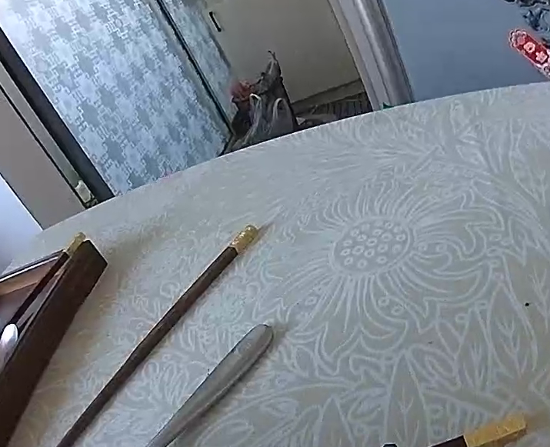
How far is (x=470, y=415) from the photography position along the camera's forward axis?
0.490ft

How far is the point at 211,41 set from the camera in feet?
6.684

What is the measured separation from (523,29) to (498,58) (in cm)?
7.6

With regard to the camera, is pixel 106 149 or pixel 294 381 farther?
pixel 106 149

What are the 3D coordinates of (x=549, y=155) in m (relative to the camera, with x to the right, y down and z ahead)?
(0.169, -0.051, 0.259)

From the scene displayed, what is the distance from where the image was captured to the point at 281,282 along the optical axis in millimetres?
261

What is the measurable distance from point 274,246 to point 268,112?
157.9 cm

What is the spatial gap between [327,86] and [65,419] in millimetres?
2110

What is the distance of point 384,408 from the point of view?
168 millimetres

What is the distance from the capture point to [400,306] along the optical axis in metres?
0.209

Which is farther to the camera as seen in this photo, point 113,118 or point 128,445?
point 113,118

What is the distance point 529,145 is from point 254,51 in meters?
1.994

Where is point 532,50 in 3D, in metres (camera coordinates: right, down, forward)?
(0.457, -0.341, 0.731)

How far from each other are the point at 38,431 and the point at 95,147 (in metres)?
0.959

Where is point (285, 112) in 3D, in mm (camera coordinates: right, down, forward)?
(42, -439, 1831)

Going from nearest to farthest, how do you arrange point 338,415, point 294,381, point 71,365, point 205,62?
1. point 338,415
2. point 294,381
3. point 71,365
4. point 205,62

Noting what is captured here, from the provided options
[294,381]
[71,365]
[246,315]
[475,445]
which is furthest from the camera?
[71,365]

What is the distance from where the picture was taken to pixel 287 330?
0.746 feet

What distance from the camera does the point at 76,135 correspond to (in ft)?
3.416

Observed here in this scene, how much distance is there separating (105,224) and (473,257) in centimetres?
37.2

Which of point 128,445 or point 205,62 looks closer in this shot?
point 128,445

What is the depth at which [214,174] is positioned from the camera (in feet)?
1.447

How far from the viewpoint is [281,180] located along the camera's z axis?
368 millimetres
